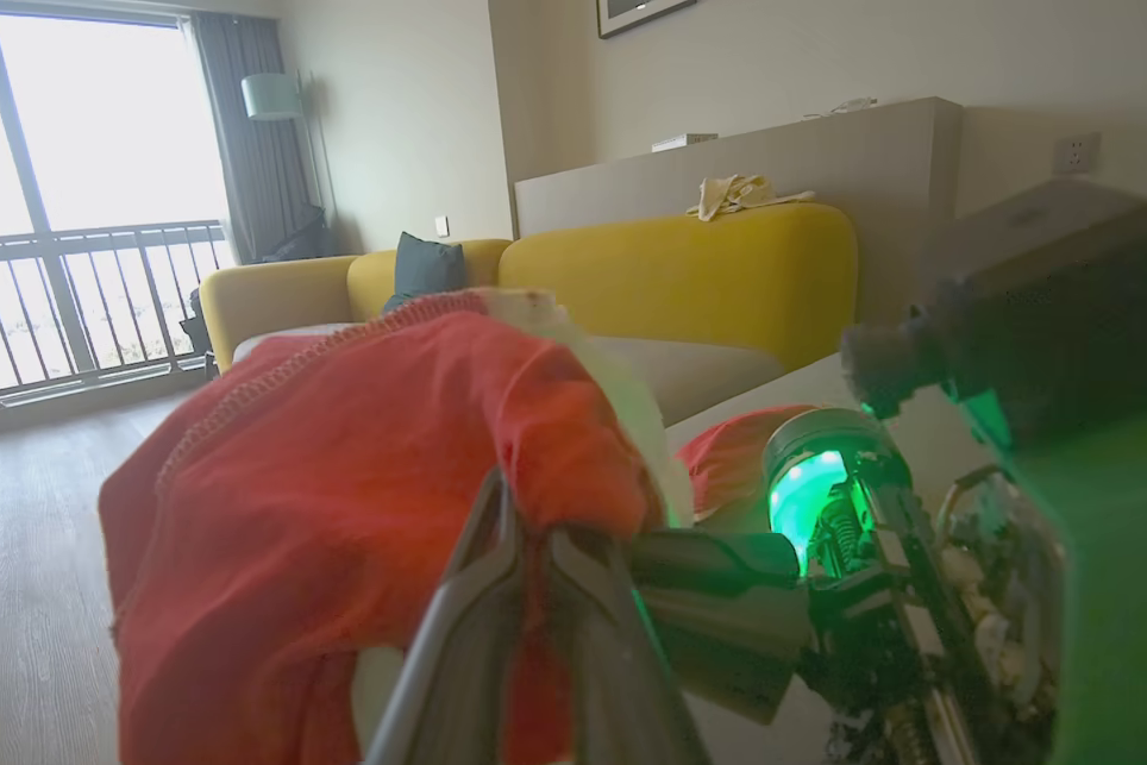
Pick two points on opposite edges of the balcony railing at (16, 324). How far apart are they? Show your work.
Physical size ≈ 77.8 cm
Edge pixels: (7, 237), (24, 395)
Size in the image = √((24 - 7)² + (395 - 237)²) = 159 px
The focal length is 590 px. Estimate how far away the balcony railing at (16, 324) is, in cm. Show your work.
Distance = focal length · physical size / size in the image = 590 · 77.8 / 159 = 288.7 cm
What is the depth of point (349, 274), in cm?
280.9
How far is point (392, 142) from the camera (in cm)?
285.0
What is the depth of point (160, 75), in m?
3.094
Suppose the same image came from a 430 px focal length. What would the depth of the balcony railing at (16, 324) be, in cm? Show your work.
Distance = focal length · physical size / size in the image = 430 · 77.8 / 159 = 210.4 cm
